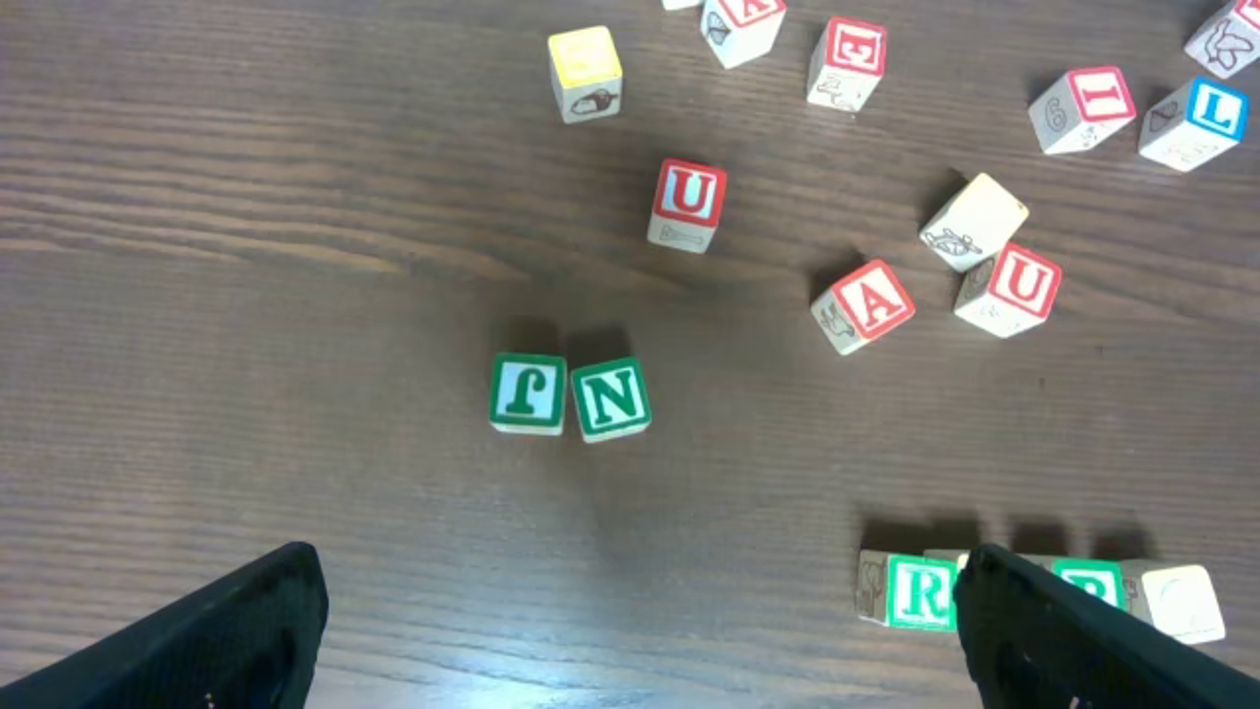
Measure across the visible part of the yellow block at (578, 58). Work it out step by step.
Real size ≈ 2.9 cm
Endpoints: (554, 63), (614, 51)
Size in the image = sqrt((614 - 554)^2 + (63 - 51)^2) = 61 px
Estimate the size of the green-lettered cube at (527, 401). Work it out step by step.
Real size ≈ 3.2 cm
Endpoints: (525, 432), (530, 355)
Size in the image = sqrt((530 - 525)^2 + (432 - 355)^2) = 77 px
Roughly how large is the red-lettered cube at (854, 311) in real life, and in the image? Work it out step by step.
Real size ≈ 4.0 cm
Endpoints: (823, 332), (898, 284)
Size in the image = sqrt((898 - 823)^2 + (332 - 284)^2) = 89 px
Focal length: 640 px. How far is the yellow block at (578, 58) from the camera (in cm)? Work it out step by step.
Distance = focal length * real size / size in the image = 640 * 2.9 / 61 = 30.4 cm
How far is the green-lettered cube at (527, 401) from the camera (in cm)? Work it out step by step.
Distance = focal length * real size / size in the image = 640 * 3.2 / 77 = 26.6 cm
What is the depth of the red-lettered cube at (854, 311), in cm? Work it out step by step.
Distance = focal length * real size / size in the image = 640 * 4.0 / 89 = 28.8 cm
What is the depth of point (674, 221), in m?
0.29
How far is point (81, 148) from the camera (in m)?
0.31
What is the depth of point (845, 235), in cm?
32.6
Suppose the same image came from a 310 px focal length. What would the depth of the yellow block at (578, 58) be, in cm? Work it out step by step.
Distance = focal length * real size / size in the image = 310 * 2.9 / 61 = 14.7 cm
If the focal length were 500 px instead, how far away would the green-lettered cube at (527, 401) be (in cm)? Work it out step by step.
Distance = focal length * real size / size in the image = 500 * 3.2 / 77 = 20.8 cm
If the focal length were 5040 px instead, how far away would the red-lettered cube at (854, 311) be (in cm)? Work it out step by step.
Distance = focal length * real size / size in the image = 5040 * 4.0 / 89 = 226.5 cm
